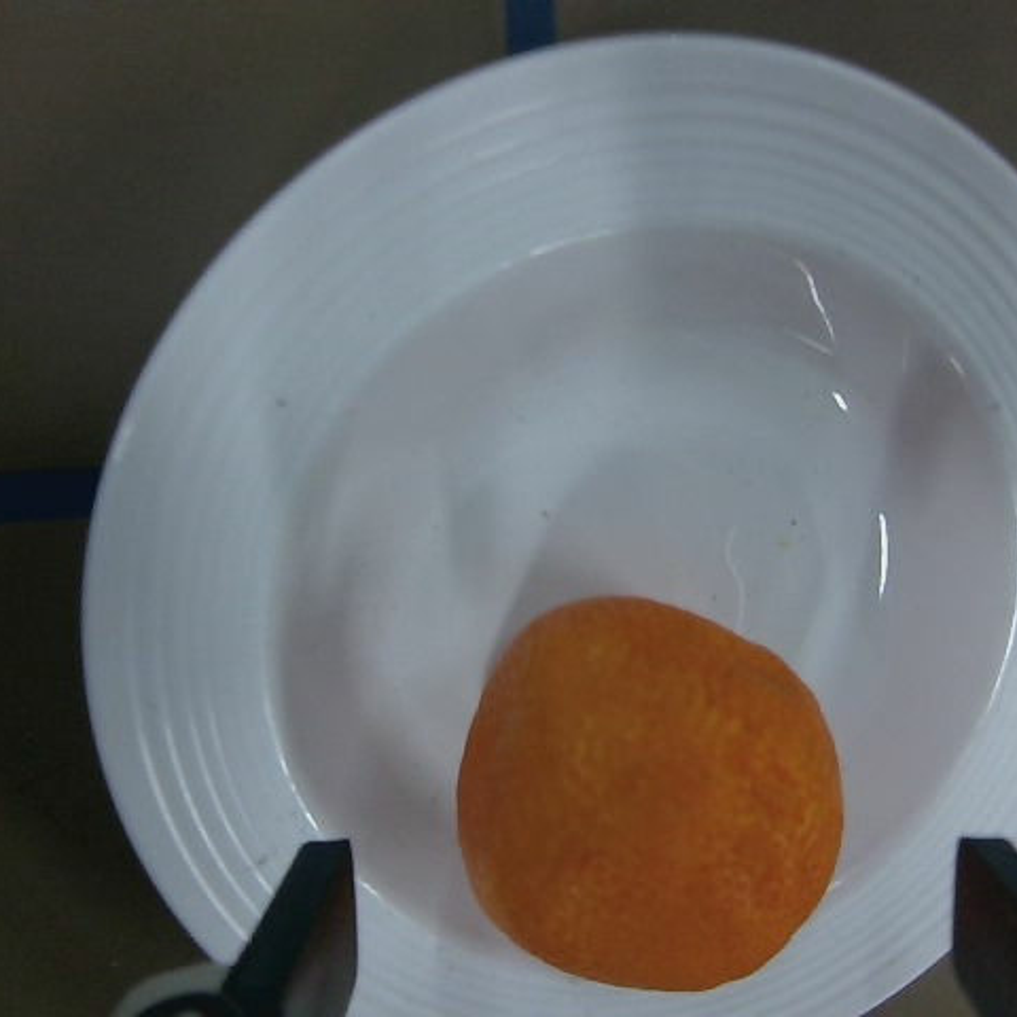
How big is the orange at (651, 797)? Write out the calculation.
Actual size ≈ 7.5 cm
Edges: (467, 745), (837, 851)
Size in the image = √((837 − 467)² + (851 − 745)²) = 385 px
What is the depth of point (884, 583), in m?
0.23
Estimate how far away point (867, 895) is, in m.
0.24
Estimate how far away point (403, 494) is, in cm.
19.3
